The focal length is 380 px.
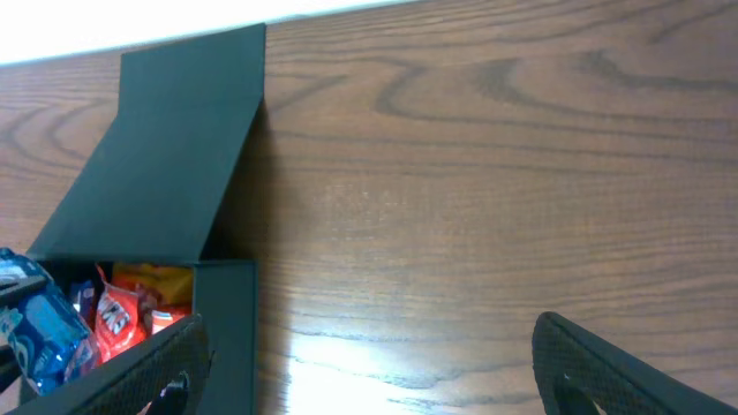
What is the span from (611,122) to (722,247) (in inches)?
4.33

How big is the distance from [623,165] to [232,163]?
12.37 inches

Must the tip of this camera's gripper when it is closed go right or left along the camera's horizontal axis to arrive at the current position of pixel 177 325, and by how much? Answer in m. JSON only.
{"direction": "left", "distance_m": 0.044}

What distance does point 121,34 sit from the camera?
1.494 feet

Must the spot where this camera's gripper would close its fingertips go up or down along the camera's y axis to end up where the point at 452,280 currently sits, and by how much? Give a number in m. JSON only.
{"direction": "down", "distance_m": 0.026}

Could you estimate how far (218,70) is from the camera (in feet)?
1.309

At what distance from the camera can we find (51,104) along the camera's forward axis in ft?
1.585

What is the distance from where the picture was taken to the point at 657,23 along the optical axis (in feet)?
0.901

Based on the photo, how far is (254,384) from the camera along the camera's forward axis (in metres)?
0.348

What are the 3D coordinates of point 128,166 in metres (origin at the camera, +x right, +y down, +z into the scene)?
(-0.241, -0.040, 0.378)

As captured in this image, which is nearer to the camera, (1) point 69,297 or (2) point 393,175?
(2) point 393,175

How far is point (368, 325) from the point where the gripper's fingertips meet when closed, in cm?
23.8

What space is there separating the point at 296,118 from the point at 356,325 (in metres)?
0.202

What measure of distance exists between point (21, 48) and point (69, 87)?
4.74 inches

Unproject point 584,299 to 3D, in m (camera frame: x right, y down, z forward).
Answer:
(0.161, 0.069, 0.273)

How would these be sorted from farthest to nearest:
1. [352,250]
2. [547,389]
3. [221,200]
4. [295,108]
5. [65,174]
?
1. [65,174]
2. [295,108]
3. [352,250]
4. [221,200]
5. [547,389]

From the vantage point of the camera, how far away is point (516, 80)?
0.303 meters

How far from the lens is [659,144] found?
0.876ft

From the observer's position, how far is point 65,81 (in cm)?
47.8

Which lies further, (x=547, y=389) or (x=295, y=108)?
(x=295, y=108)

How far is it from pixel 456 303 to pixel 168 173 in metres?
0.285

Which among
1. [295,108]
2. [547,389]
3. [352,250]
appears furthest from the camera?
[295,108]

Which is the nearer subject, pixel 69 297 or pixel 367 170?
pixel 367 170

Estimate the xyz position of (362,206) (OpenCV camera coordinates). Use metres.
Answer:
(-0.003, 0.001, 0.335)

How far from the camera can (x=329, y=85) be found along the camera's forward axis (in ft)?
1.170

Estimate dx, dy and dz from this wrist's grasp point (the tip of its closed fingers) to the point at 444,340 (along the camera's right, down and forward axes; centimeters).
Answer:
(6.4, 7.4, 20.7)

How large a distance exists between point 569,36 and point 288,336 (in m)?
0.348
